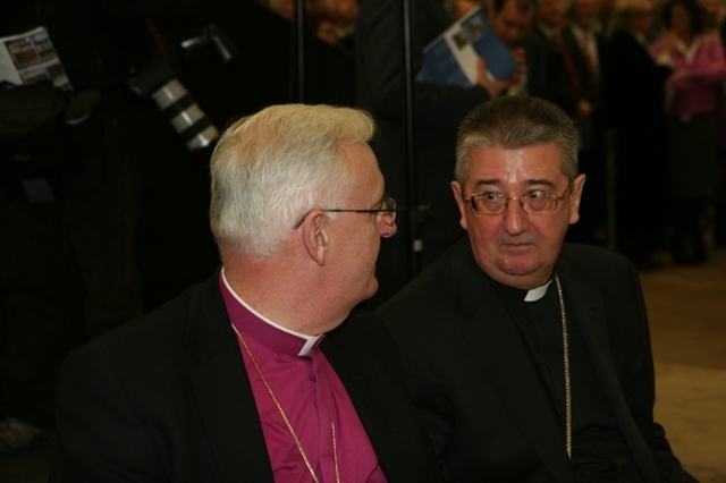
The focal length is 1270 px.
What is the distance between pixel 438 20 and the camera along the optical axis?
4.91 m

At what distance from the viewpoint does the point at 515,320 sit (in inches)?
124

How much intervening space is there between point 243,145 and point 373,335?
0.54m

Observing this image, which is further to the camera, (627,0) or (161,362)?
(627,0)

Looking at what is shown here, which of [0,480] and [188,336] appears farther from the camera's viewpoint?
[0,480]

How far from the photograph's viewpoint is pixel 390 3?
4621 millimetres

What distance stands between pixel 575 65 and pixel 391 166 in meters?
4.41

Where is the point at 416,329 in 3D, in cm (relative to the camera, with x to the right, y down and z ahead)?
(12, 20, 290)

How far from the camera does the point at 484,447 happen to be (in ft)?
9.29

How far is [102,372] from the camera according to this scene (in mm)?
2156

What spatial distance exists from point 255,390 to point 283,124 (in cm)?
50

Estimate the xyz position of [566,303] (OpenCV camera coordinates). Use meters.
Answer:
(0.51, 0.16, 3.20)

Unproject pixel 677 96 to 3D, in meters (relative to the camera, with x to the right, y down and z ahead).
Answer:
(2.43, -1.12, 9.79)

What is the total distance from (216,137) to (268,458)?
2.20 m

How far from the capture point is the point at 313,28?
297 inches

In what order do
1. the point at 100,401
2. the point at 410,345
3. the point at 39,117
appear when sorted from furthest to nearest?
the point at 39,117 → the point at 410,345 → the point at 100,401

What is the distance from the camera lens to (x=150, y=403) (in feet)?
7.13

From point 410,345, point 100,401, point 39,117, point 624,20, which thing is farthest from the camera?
point 624,20

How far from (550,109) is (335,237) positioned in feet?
3.04

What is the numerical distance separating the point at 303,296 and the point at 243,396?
0.22 metres

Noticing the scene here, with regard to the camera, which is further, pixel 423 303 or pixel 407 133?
pixel 407 133

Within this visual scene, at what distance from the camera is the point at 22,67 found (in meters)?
3.93

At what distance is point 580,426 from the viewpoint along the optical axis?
3051mm
